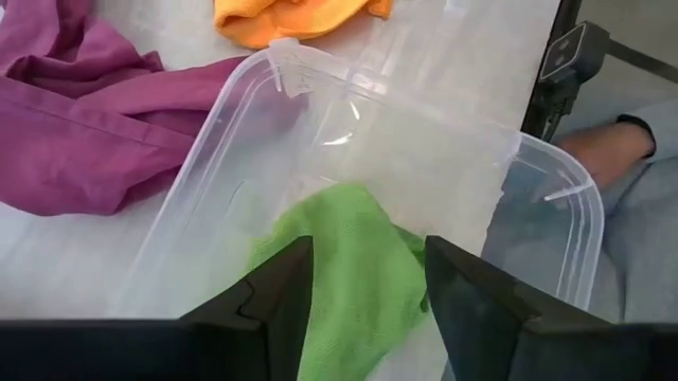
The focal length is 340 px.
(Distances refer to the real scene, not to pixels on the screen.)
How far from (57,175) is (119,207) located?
0.162 ft

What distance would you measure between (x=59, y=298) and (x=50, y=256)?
1.38 inches

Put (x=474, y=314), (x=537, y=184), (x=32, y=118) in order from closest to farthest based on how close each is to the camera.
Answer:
(x=474, y=314), (x=32, y=118), (x=537, y=184)

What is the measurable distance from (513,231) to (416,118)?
0.472ft

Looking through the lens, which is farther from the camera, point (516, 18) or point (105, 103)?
point (516, 18)

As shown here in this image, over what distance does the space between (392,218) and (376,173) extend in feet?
0.146

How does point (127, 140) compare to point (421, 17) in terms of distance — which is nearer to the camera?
point (127, 140)

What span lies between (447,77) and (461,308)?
0.312 metres

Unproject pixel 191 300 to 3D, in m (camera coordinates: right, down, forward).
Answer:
(-0.124, 0.088, 0.281)

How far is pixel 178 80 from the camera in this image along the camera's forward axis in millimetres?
272

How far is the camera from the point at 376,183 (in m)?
0.318

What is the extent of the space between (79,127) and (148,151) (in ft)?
0.166

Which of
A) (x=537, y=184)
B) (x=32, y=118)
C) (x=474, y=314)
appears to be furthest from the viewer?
(x=537, y=184)

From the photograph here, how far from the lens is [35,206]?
258 millimetres

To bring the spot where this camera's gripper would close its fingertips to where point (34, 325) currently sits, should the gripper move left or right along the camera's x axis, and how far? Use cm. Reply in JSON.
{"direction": "left", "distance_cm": 4.1}

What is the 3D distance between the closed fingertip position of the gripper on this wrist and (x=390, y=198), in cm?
21.1

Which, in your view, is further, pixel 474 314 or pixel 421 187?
pixel 421 187

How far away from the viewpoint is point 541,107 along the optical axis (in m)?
0.332

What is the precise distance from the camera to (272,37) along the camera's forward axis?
1.032ft

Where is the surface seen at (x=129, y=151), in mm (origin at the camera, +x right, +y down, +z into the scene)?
(-160, -31, 257)

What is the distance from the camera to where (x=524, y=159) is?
0.336 metres

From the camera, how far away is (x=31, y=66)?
277 mm

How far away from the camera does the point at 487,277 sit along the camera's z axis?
0.076 meters

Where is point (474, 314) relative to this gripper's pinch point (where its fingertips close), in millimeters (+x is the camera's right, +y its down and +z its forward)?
(19, 8, -34)

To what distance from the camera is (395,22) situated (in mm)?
350

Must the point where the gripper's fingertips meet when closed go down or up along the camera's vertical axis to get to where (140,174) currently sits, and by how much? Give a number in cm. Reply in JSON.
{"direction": "up", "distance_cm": 3.4}

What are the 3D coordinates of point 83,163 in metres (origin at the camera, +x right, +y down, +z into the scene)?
(-0.190, -0.022, 0.250)
